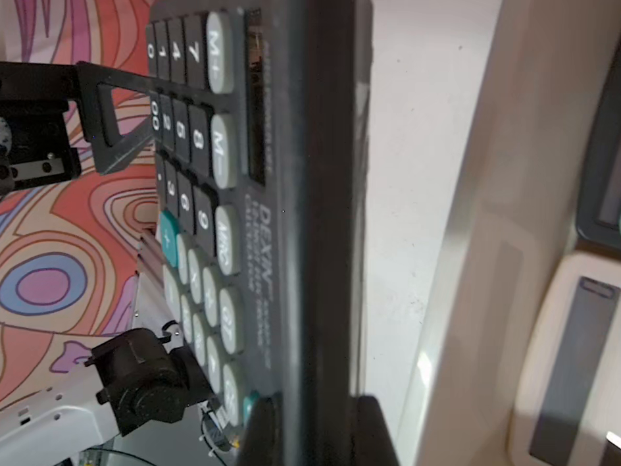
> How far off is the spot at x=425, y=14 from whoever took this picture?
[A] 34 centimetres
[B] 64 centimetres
A
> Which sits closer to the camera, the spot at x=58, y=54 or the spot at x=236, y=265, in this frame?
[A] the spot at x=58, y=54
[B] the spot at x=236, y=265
B
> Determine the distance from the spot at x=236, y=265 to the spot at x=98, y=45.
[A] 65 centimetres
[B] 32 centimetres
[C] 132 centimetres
A
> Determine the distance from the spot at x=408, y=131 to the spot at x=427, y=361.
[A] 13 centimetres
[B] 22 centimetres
B
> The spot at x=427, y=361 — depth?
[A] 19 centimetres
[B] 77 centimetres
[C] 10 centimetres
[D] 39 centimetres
A
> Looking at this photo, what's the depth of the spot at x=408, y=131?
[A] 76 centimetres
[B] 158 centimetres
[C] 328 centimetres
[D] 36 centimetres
D
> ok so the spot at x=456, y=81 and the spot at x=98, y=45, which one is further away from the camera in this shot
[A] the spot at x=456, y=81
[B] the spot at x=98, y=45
B
